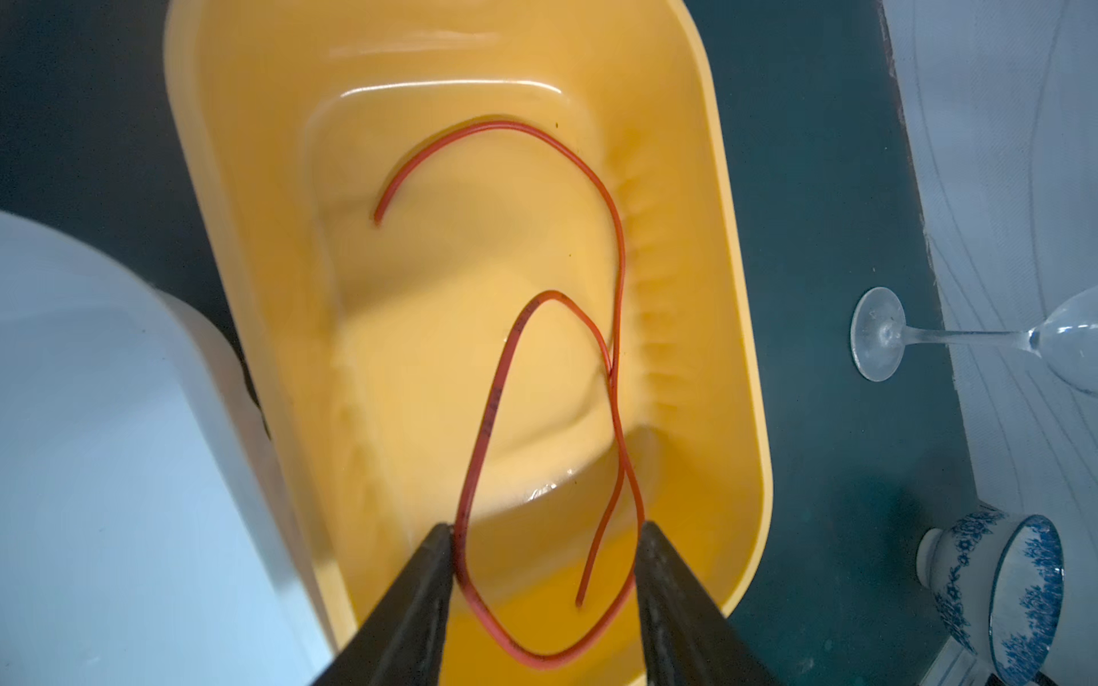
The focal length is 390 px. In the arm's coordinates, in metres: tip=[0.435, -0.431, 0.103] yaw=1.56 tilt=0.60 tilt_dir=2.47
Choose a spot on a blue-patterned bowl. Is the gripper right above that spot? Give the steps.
Blue-patterned bowl: at (989, 565)
Where the gripper would land: (464, 450)
Error right in the picture ≈ 0.359 m
Error up in the picture ≈ -0.106 m
Picture right, in the arm's axes = (cos(yaw), sin(yaw)) = (cos(1.56), sin(1.56)) = (0.011, 1.000)
Picture up, in the arm's axes = (-sin(yaw), cos(yaw)) = (-1.000, 0.011)
Move = error right * picture right + error up * picture up = 0.359 * (0.011, 1.000) + (-0.106) * (-1.000, 0.011) = (0.110, 0.358) m
New position = tip + move = (0.435, -0.431) + (0.110, 0.358) = (0.545, -0.073) m
Length of the move = sqrt(0.110^2 + 0.358^2) = 0.375 m
Lined up (within 0.02 m)? 0.375 >= 0.02, so no
